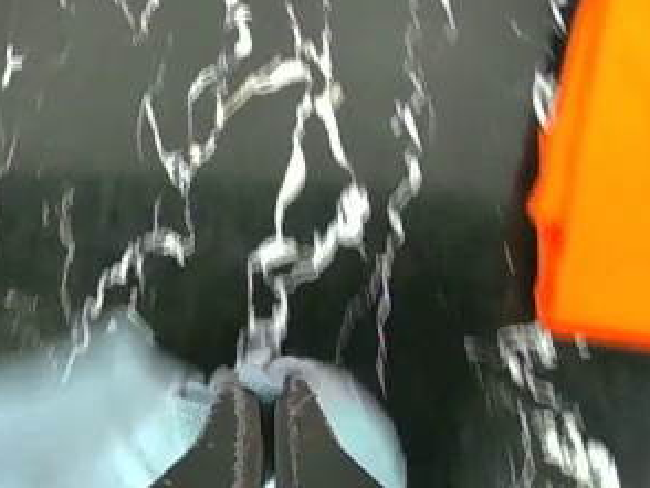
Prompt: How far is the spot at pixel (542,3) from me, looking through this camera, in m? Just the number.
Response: 0.356

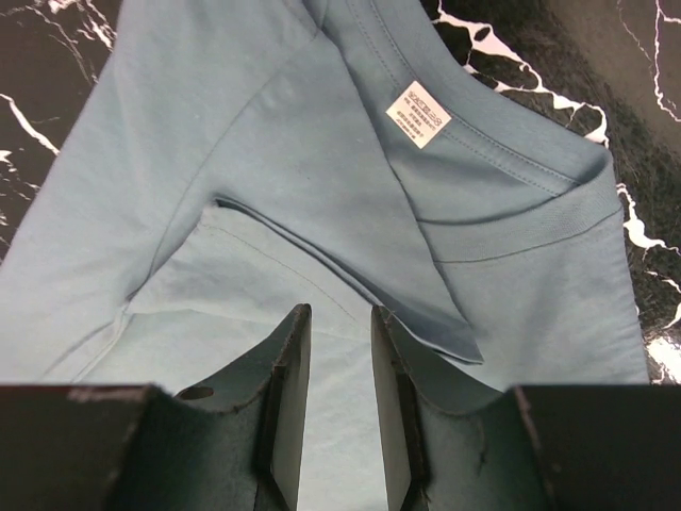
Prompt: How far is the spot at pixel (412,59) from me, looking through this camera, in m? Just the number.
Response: 0.197

